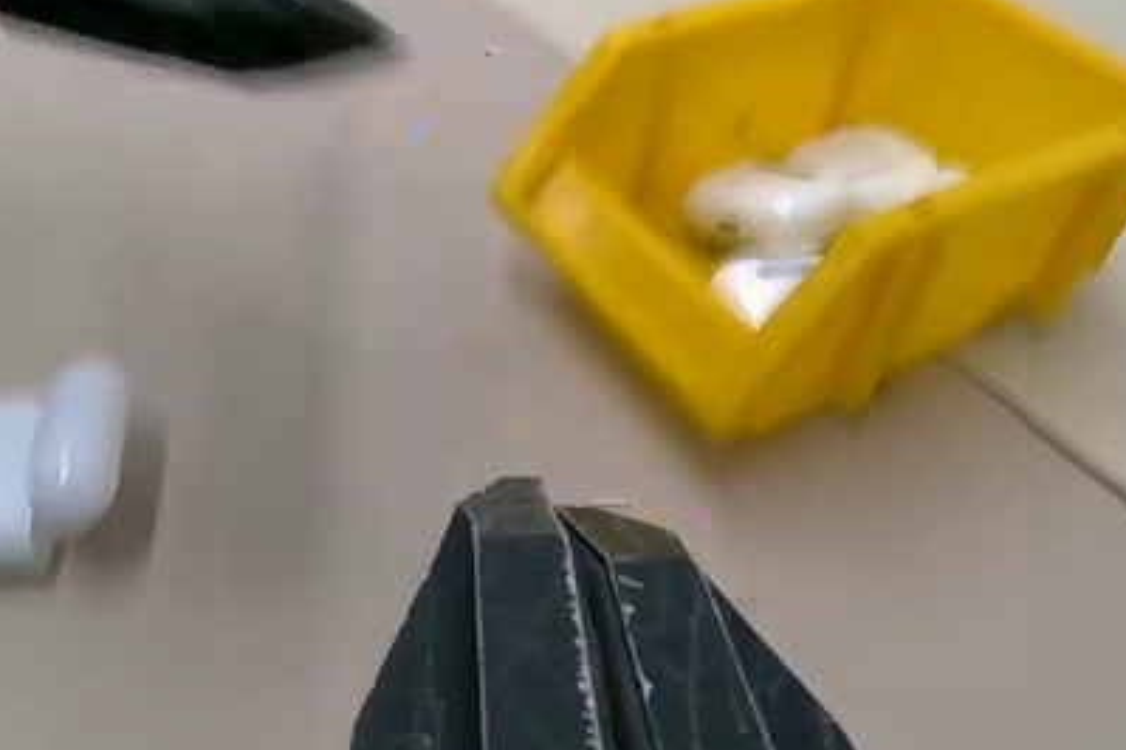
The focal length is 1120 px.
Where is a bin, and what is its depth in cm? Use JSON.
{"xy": [938, 266], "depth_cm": 28.3}
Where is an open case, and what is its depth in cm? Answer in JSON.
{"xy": [29, 472], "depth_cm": 27.2}
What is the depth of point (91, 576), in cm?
28.5
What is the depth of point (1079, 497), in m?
0.319
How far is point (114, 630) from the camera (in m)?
0.275
